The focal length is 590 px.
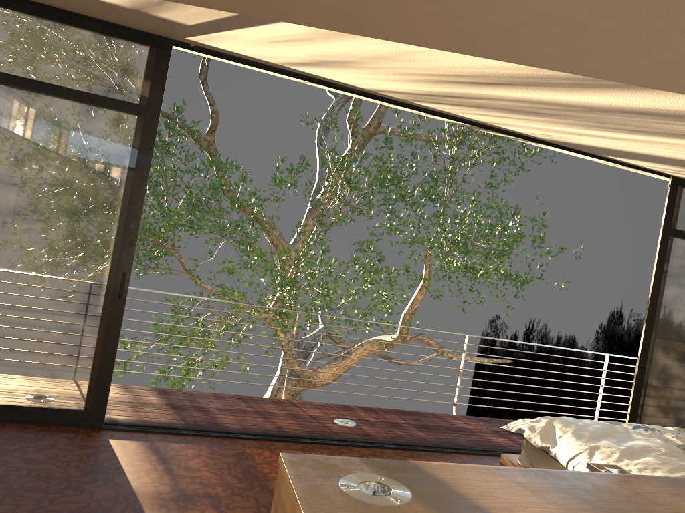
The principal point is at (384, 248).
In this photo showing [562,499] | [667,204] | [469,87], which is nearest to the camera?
[562,499]

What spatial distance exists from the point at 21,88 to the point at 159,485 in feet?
7.93

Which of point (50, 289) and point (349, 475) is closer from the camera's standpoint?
point (349, 475)

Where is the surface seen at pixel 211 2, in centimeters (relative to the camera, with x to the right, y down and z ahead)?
(-68, -97, 232)

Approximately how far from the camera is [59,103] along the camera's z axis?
354cm

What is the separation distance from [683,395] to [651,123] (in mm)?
3432

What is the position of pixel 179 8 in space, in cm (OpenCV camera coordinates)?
(-88, -104, 255)

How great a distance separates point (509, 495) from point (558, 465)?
243 cm

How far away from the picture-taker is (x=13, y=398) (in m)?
3.55

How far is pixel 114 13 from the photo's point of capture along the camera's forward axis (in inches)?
126

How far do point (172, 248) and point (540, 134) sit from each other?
25.5ft

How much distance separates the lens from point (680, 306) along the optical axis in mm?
5105

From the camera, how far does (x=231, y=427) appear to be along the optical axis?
4147 mm

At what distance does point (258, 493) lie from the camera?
10.5 ft

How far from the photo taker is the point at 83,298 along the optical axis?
3.64m

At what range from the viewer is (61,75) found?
354 centimetres

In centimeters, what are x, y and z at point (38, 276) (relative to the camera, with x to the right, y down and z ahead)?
(-208, 18, 356)

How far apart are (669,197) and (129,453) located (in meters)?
4.50

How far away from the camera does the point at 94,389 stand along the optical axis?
3680 mm

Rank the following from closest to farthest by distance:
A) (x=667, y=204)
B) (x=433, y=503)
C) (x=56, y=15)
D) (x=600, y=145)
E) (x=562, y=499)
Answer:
(x=433, y=503) < (x=562, y=499) < (x=56, y=15) < (x=600, y=145) < (x=667, y=204)

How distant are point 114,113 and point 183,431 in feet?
6.84

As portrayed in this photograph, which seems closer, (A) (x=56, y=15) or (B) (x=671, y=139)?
(B) (x=671, y=139)
